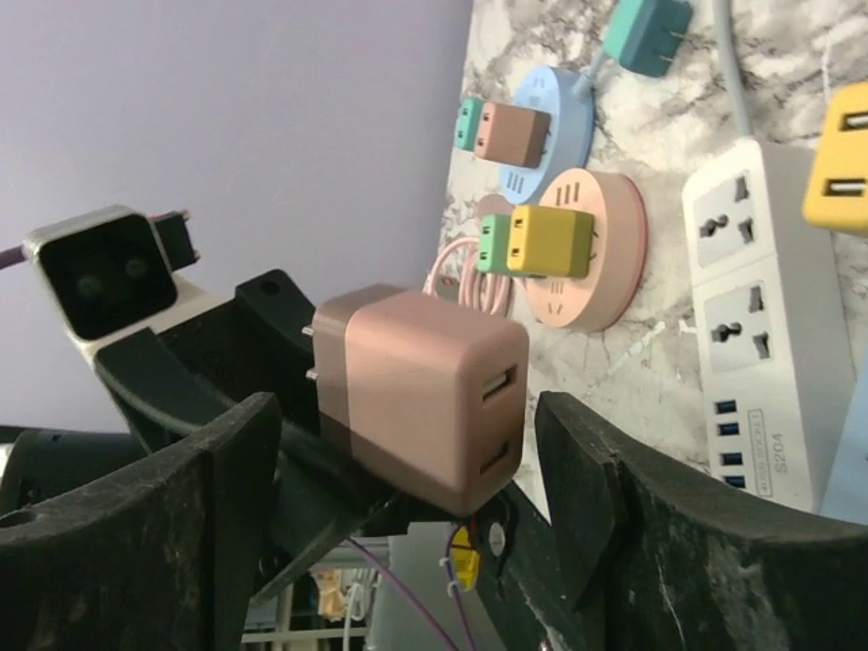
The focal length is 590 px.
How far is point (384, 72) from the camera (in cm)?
74.3
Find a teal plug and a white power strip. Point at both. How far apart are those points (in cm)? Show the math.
Teal plug: pixel (469, 105), depth: about 46.9 cm
White power strip: pixel (777, 379), depth: about 22.6 cm
Offset across the image: about 22.5 cm
Depth offset = 46.9 - 22.6 = 24.3 cm
Straight-line distance = sqrt(offset across the image^2 + depth offset^2) = sqrt(22.5^2 + 24.3^2) = 33.1 cm
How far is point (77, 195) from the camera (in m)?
0.688
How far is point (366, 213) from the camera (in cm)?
78.0
